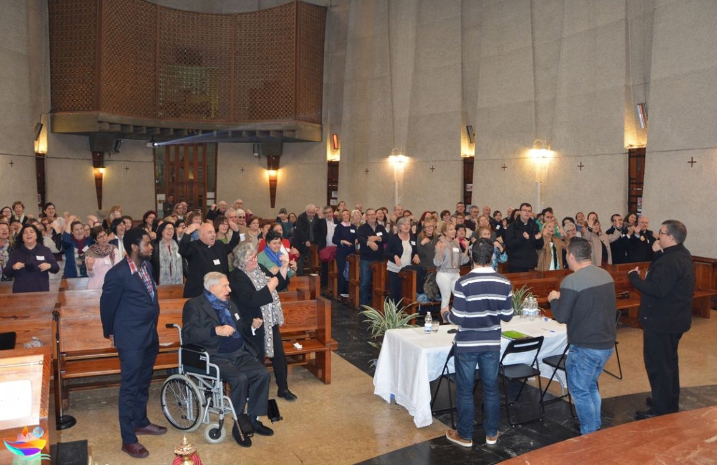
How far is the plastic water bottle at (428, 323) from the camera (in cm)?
524.2
